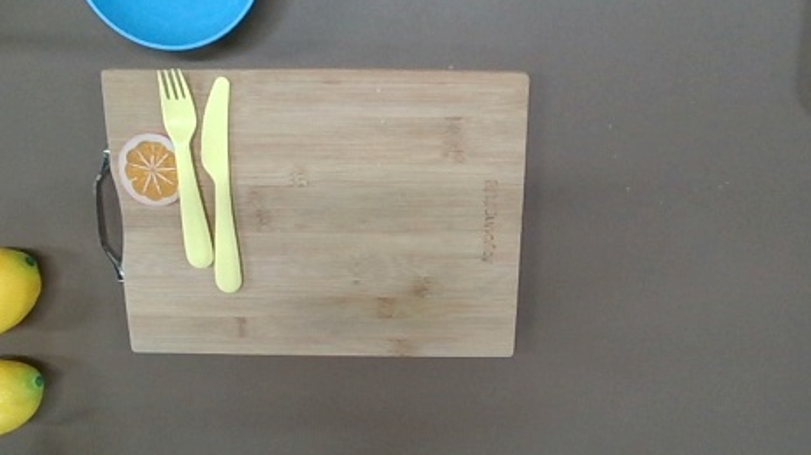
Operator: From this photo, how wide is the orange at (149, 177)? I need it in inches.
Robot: Something like 1.8 inches.
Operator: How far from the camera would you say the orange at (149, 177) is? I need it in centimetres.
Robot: Somewhere near 53.4 centimetres.
